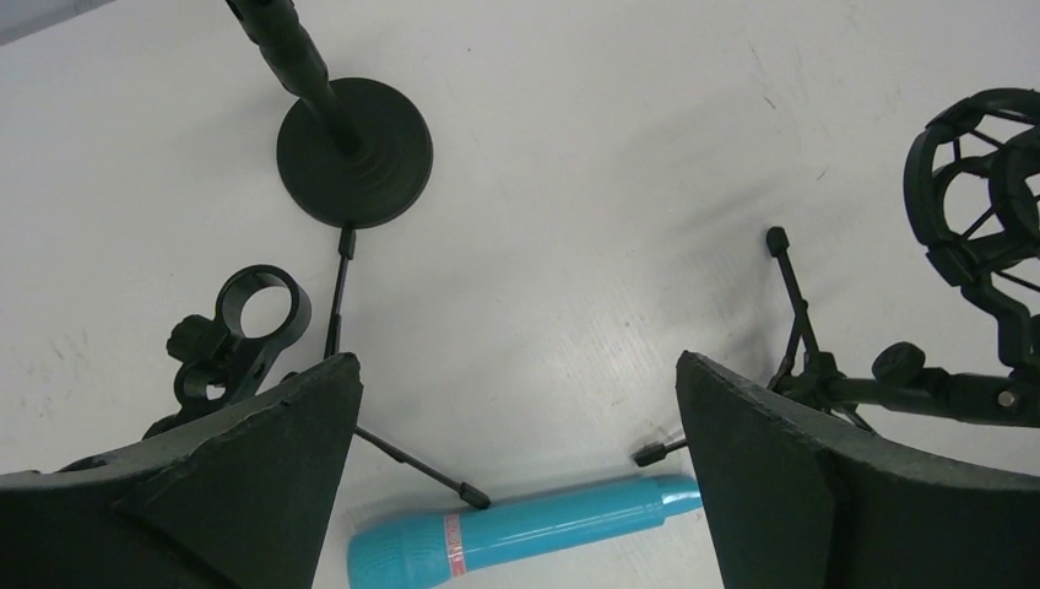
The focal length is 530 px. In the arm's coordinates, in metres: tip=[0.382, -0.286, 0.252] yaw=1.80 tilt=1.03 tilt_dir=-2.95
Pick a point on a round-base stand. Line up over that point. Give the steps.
Round-base stand: at (355, 150)
Going straight down, the gripper lands at: (502, 375)
Error right in the picture ≈ -0.106 m
Error up in the picture ≈ 0.155 m
Picture right, in the arm's axes = (cos(yaw), sin(yaw)) = (cos(1.80), sin(1.80)) = (-0.227, 0.974)
Picture up, in the arm's axes = (-sin(yaw), cos(yaw)) = (-0.974, -0.227)
Move = error right * picture right + error up * picture up = -0.106 * (-0.227, 0.974) + 0.155 * (-0.974, -0.227) = (-0.127, -0.138) m
Target = tip + move = (0.382, -0.286) + (-0.127, -0.138) = (0.255, -0.424) m
Distance to move = sqrt((-0.127)^2 + (-0.138)^2) = 0.188 m
Lined up already (within 0.02 m)? 0.188 >= 0.02, so no
